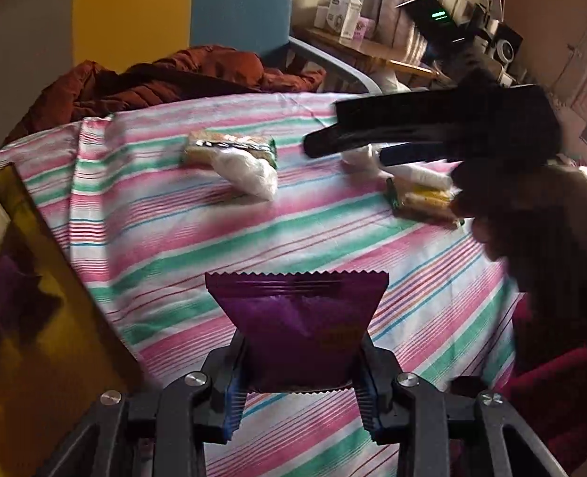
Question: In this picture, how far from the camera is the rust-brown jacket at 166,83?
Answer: 18.1 in

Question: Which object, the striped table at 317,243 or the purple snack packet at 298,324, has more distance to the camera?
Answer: the striped table

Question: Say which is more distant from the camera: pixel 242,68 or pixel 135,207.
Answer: pixel 242,68

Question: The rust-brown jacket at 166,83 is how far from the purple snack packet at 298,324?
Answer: 21.7 in

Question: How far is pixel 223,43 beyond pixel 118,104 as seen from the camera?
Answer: 15.3 in

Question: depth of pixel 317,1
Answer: 42.8 in

